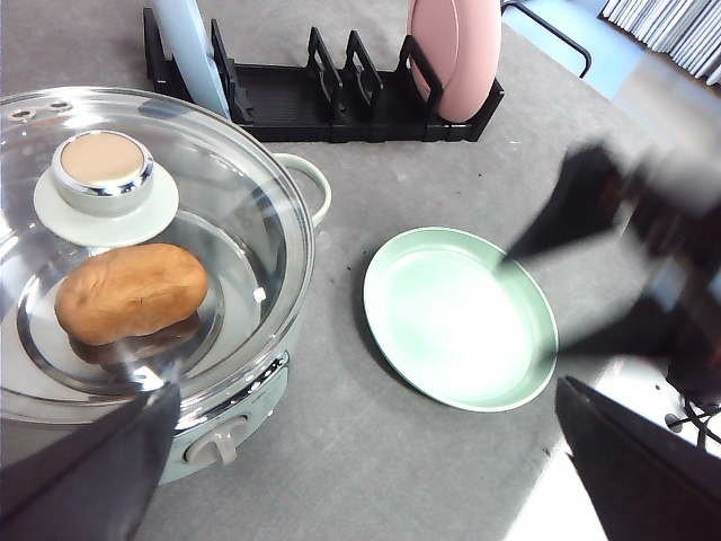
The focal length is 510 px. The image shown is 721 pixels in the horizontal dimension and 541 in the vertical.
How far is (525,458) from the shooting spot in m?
0.452

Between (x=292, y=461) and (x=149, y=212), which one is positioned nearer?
(x=149, y=212)

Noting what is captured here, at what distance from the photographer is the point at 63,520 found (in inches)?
2.86

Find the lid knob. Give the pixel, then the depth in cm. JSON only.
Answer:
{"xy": [104, 175], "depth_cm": 25.7}

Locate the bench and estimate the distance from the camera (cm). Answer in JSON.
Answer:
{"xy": [339, 450], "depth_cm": 40.9}

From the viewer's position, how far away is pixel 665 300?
28.4 centimetres

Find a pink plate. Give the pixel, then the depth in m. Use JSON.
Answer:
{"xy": [456, 50], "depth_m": 0.557}

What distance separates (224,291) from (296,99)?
12.35 inches

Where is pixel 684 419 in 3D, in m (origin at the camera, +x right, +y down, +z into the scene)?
(0.315, 0.153, 0.524)

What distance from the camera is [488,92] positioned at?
1.924ft

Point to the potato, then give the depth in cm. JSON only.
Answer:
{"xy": [130, 292], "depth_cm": 32.6}

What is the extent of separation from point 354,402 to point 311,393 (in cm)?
3.7

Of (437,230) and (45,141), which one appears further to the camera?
(437,230)

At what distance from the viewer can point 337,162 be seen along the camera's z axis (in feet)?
1.974

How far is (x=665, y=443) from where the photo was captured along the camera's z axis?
3.26 inches

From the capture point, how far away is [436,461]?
0.427 metres

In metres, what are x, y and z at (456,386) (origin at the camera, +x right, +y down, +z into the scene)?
(0.075, 0.107, 0.472)

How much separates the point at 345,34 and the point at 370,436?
0.600 meters

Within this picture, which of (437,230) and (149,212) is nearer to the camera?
(149,212)

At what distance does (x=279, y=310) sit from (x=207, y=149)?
148 mm

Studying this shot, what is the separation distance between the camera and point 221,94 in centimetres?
49.4
